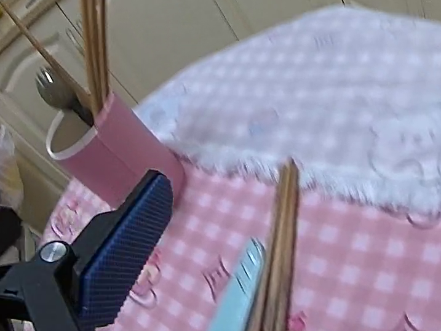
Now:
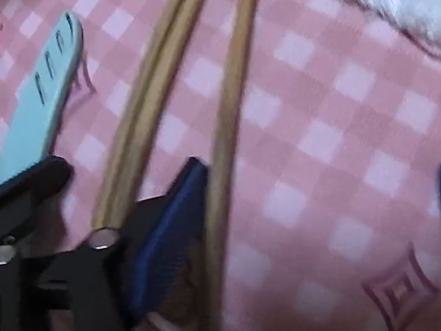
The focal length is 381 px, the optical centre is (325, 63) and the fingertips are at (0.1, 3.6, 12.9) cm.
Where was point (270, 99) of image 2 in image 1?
[321, 260]
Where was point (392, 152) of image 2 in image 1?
[386, 270]
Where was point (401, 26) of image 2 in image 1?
[380, 206]
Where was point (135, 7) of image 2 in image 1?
[242, 229]
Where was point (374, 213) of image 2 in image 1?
[382, 301]
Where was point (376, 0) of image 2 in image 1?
[363, 197]
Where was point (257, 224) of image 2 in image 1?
[325, 320]
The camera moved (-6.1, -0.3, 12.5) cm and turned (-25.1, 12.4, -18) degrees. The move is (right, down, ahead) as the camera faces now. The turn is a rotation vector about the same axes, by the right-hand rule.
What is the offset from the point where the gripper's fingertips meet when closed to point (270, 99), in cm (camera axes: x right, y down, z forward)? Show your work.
Match in image 1: (321, 260)
Lens distortion: too large to triangulate
Estimated depth ≈ 13.0 cm
Right of the camera = (x - centre x) × depth / focal length = (270 - 325) × 13.0 / 381 = -1.9 cm
Down from the camera = (y - centre y) × depth / focal length = (99 - 63) × 13.0 / 381 = 1.2 cm
Offset = (right, down, depth) - fingertips = (-1.9, 1.2, 13.0) - (0.1, 3.6, 12.9) = (-2.0, -2.4, 0.1) cm
Between the fingers? no
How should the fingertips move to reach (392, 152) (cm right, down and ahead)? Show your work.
Match in image 1: (386, 270)
Lens distortion: noticeable, but triangulation still works here
With the camera's turn undone = (386, 270) rotated by (25.1, -12.4, 18) degrees = (266, 83)
Shift in x = 266 - 392 = -126 px
Pixels from centre = 266 - 325 = -59 px
Depth = (focal length × move right - pixels from centre × move ahead) / shift = (381 × (-6.1) - (-59) × 12.5) / (-126) = (-2324.1 - (-737.5)) / (-126) = -1586.6 / (-126) = 12.6 cm
Right of the camera = (x - centre x) × depth / focal length = (392 - 325) × 12.6 / 381 = 2.2 cm
Down from the camera = (y - centre y) × depth / focal length = (152 - 63) × 12.6 / 381 = 2.9 cm
Offset = (right, down, depth) - fingertips = (2.2, 2.9, 12.6) - (0.1, 3.6, 12.9) = (2.1, -0.7, -0.3) cm
Between the fingers? maybe
